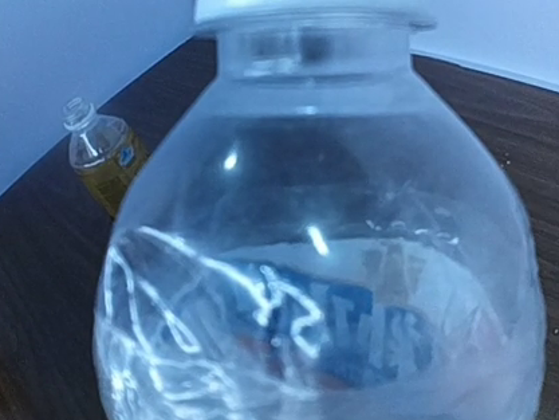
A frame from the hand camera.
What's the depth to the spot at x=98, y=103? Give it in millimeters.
I'd estimate 795 mm.
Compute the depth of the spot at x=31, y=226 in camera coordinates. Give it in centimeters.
Somewhere near 58.1 cm.
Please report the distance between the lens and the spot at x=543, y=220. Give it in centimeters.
It's roughly 36.1 cm from the lens.
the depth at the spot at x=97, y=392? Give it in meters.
Close to 0.381 m.
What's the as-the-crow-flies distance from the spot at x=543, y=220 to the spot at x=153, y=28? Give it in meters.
The distance is about 0.762 m.
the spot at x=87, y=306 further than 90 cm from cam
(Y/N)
N
